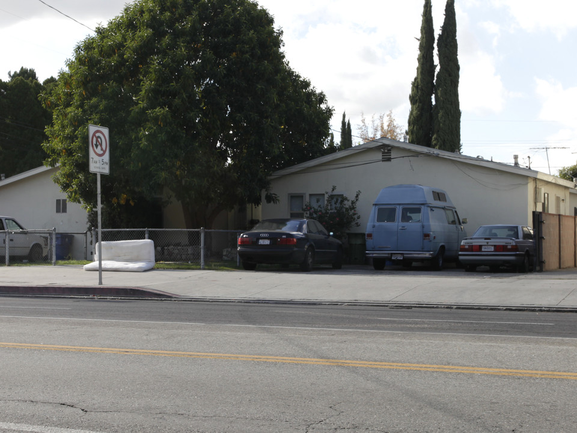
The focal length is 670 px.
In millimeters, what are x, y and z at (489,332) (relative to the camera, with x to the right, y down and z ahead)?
(2685, 1553, 8831)

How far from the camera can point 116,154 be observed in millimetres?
22443

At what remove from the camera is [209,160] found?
74.8 ft

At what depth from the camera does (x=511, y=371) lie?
20.8 feet

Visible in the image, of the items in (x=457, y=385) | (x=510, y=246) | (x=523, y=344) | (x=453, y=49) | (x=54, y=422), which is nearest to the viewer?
(x=54, y=422)

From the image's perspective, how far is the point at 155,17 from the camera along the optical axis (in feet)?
74.6

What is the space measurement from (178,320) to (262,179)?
558 inches

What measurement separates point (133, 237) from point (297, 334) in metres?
17.3

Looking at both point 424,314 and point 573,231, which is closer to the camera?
point 424,314

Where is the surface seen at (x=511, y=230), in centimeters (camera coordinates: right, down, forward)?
(655, 40, 1939)

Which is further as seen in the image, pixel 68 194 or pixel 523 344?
pixel 68 194

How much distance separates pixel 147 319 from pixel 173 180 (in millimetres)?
11826

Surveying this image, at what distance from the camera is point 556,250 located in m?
21.0

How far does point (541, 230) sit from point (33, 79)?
3962 cm

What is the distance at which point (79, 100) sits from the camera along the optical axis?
2306 centimetres

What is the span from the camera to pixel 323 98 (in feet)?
100

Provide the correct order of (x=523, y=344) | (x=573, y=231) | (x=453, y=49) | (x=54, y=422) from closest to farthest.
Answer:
(x=54, y=422) < (x=523, y=344) < (x=573, y=231) < (x=453, y=49)

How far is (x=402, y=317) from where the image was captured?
10576mm

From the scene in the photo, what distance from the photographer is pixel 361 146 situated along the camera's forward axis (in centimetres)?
2538

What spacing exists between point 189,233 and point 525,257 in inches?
486

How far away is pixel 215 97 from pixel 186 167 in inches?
101

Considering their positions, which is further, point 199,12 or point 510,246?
point 199,12

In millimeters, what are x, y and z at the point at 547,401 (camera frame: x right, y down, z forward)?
(2064, 1471, 5250)
